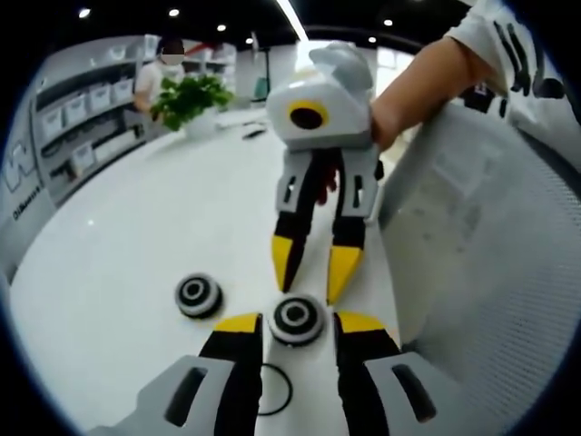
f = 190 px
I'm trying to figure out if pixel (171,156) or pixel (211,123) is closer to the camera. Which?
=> pixel (171,156)
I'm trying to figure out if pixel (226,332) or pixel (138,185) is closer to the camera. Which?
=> pixel (226,332)
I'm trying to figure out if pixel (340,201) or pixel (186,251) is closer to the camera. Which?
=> pixel (340,201)
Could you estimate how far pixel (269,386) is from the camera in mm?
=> approx. 99 mm
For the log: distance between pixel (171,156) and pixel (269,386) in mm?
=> approx. 680 mm
